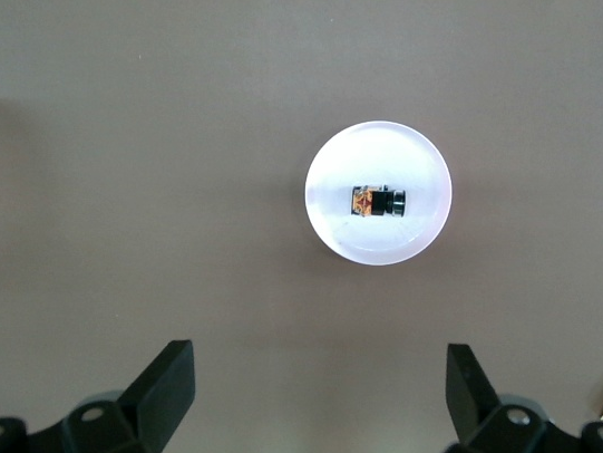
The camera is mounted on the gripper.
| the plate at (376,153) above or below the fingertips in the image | Above |
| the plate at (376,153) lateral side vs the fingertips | Right |
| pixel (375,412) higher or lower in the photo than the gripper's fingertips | Lower |
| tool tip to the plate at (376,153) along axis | 40 cm |
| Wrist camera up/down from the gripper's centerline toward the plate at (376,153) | Up |
